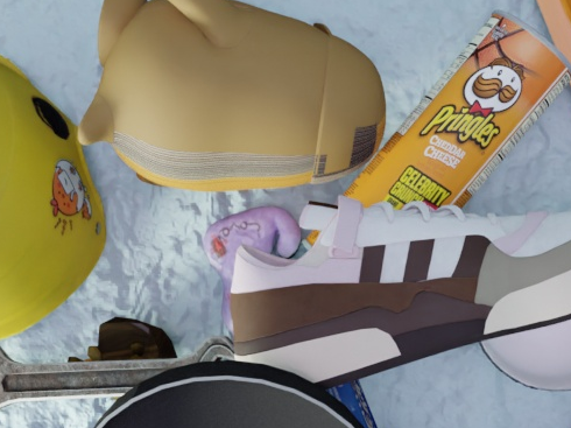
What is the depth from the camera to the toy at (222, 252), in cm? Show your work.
Edges: (301, 230), (223, 322)
True span across the view ~ 9.2 cm
Span in pixels = sqrt((301 - 223)**2 + (322 - 230)**2) = 121 px
Focal length ~ 1070 px
Distance = focal length * true span / span in pixels = 1070 * 9.2 / 121 = 81.4 cm
